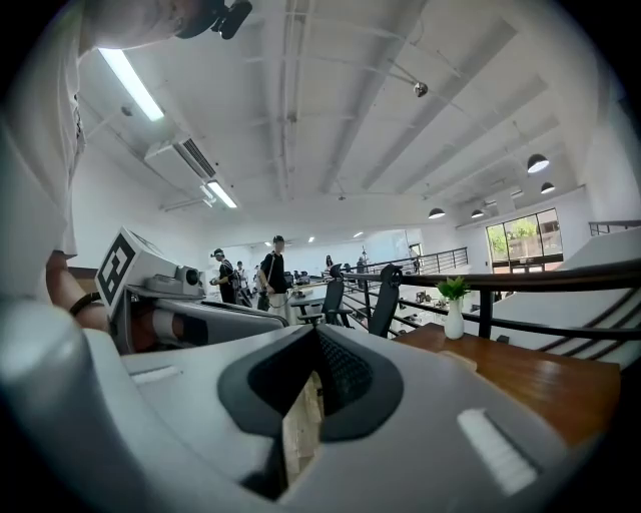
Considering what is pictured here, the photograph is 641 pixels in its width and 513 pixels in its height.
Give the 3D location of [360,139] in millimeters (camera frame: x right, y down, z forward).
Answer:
(982, -2532, 2925)

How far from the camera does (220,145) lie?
227.1 centimetres

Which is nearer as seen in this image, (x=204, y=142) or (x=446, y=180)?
(x=204, y=142)

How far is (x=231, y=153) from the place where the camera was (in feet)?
8.464

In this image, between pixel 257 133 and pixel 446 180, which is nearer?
pixel 257 133

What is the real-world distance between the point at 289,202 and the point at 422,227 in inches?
205.39

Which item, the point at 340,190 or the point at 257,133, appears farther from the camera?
the point at 340,190

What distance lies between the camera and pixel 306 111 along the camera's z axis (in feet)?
6.802

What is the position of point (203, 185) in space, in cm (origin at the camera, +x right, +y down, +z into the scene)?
(-217.0, -125.6, 238.8)

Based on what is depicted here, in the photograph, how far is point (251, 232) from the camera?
4832mm

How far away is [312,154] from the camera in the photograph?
10.735ft

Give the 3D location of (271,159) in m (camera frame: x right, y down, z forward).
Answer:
(-1.029, -2.099, 3.105)

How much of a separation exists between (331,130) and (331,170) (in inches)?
56.25

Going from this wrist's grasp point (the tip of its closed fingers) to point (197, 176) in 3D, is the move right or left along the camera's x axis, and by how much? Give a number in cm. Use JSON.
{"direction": "left", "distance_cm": 206.9}

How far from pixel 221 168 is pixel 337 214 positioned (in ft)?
12.218

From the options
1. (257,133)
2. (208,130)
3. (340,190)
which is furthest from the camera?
(340,190)

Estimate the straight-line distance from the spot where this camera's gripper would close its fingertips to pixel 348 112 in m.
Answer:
3.391

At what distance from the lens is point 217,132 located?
6.434 feet

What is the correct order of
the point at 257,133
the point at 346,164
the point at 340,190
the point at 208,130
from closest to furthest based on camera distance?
the point at 208,130 < the point at 257,133 < the point at 346,164 < the point at 340,190

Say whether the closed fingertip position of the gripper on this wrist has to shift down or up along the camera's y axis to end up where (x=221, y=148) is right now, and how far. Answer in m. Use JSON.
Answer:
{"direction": "up", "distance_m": 2.068}

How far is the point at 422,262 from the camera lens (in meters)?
5.443

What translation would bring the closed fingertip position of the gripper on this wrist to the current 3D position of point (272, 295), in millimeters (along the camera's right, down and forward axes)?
(-724, 679, 2315)

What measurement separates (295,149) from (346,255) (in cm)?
391.4

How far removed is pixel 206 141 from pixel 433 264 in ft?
26.358

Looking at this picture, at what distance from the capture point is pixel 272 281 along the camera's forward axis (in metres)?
2.482

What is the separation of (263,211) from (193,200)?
2.280 m

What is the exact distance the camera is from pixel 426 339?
0.646m
